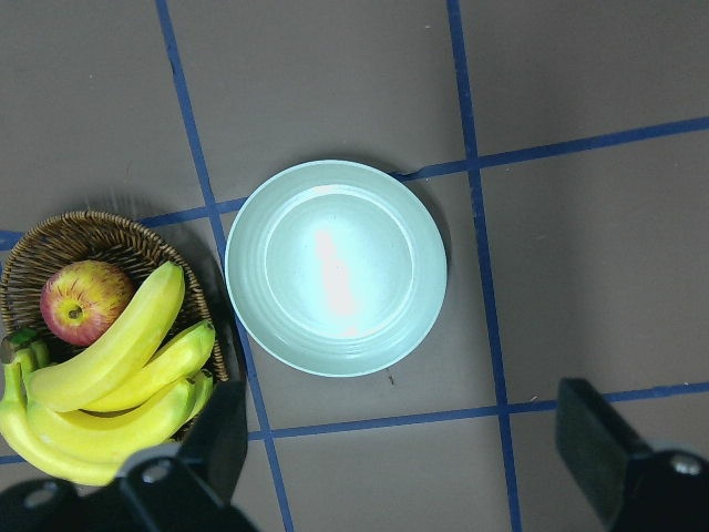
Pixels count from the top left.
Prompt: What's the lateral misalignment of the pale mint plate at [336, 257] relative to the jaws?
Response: left: 43 mm

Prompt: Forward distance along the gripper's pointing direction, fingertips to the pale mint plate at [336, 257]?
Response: 311 mm

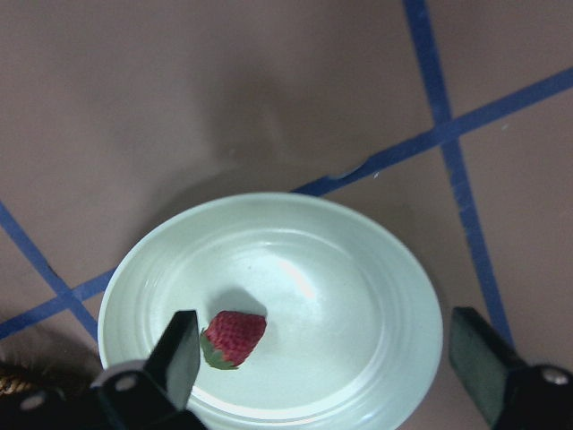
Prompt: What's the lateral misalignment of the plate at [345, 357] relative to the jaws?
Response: right: 19 mm

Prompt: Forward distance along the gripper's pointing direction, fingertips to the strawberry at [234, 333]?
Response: 65 mm

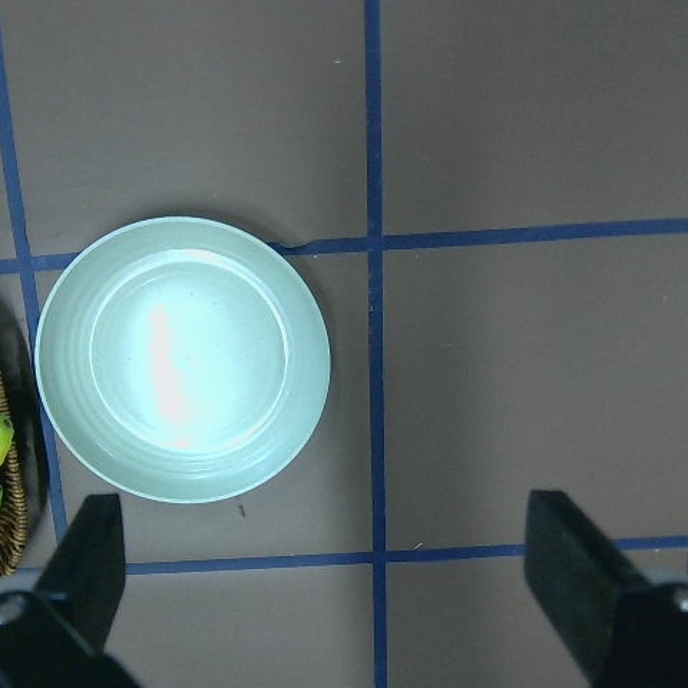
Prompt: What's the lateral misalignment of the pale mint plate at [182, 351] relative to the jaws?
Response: left: 83 mm

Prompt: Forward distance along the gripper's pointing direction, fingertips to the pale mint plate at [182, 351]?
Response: 311 mm

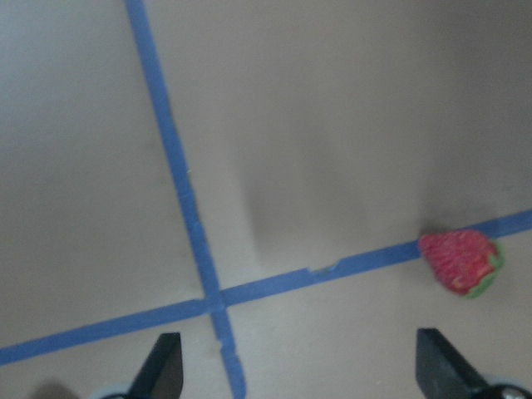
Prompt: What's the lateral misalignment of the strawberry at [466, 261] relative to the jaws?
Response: right: 80 mm

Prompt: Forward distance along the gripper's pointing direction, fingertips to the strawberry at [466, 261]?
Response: 21 mm

